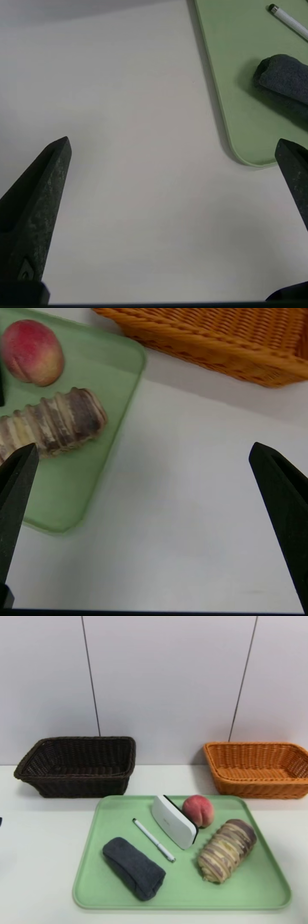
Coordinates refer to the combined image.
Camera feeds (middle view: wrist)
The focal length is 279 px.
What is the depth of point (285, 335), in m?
0.362
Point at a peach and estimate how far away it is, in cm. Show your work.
Location: (31, 350)
Edges: (7, 368), (57, 338)
Span in the image = √((57 - 7)² + (368 - 338)²) = 58 px
Real span ≈ 6.8 cm
Depth = focal length · real span / span in the image = 279 · 6.8 / 58 = 32.7 cm
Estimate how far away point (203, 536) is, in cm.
31.2
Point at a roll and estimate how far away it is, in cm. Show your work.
Location: (44, 423)
Edges: (31, 405), (50, 458)
Span in the image = √((50 - 31)² + (458 - 405)²) = 56 px
Real span ≈ 6.4 cm
Depth = focal length · real span / span in the image = 279 · 6.4 / 56 = 31.9 cm
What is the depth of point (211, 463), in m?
0.333
